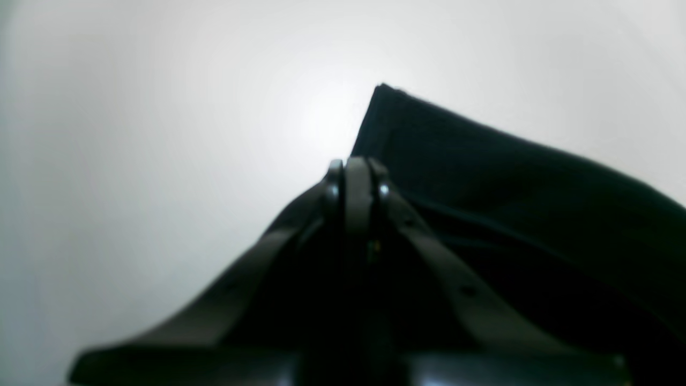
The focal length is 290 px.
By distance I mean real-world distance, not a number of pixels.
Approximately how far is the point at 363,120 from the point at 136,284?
14.9 centimetres

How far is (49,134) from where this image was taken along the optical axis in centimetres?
15.7

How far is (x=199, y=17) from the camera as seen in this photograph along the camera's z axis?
0.604ft

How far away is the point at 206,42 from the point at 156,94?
4.5 centimetres

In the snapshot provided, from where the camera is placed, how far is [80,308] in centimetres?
13.7

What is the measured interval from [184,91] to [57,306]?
0.126 meters

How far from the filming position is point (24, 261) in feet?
0.456

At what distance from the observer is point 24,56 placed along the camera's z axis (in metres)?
0.169

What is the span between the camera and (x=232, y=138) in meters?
0.165

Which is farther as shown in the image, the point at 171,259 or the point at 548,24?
the point at 548,24

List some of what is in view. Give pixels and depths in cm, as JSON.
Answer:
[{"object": "T-shirt", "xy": [482, 177], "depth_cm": 17.8}]

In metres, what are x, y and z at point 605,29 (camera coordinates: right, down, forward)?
(0.195, -0.127, 0.217)

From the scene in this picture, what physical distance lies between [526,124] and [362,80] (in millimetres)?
109

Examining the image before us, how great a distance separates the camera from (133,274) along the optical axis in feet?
0.470

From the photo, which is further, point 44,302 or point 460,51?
point 460,51

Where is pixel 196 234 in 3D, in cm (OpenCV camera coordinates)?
(-7.9, 2.0, 15.1)

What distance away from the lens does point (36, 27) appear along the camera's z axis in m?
0.175
